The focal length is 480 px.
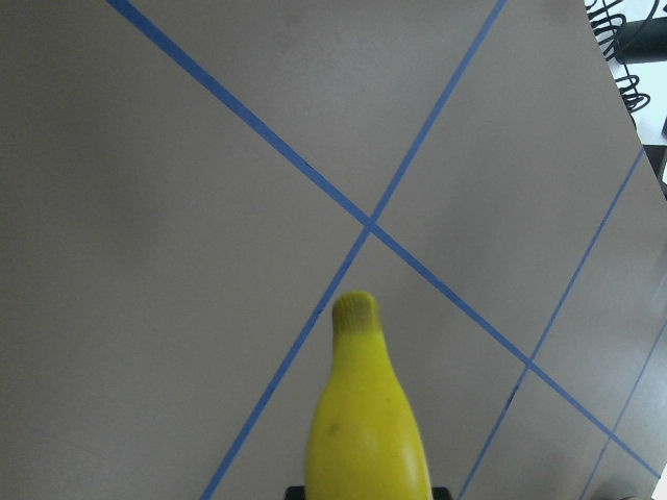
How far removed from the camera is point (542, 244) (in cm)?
67.1

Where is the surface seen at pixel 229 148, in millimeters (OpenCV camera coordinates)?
(-84, -84, 391)

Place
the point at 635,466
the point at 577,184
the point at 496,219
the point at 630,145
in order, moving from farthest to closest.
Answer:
the point at 635,466 > the point at 630,145 > the point at 577,184 > the point at 496,219

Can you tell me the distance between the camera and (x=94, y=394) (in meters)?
0.37

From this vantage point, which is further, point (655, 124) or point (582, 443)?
point (655, 124)

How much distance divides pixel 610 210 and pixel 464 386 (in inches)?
14.89

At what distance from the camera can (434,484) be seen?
0.65 m

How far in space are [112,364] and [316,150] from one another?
0.24m

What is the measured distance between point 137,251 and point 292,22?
22.3 cm

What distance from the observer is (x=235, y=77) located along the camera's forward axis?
1.248 ft

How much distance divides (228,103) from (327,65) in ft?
0.33

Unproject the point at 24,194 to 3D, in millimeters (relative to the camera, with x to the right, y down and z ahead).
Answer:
(-204, -38, 319)

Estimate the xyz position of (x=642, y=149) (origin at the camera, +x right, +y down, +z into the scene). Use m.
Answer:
(0.498, -0.165, 0.777)

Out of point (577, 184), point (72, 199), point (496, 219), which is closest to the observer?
point (72, 199)

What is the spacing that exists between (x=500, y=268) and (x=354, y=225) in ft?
0.83

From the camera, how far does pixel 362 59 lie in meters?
0.44

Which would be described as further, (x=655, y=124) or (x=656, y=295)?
(x=655, y=124)

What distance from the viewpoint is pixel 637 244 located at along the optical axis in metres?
0.84

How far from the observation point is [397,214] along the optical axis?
508 millimetres

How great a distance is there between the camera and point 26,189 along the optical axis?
12.55 inches

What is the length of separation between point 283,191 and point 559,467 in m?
0.75

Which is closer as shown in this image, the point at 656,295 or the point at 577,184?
the point at 577,184

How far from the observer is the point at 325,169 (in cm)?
44.6
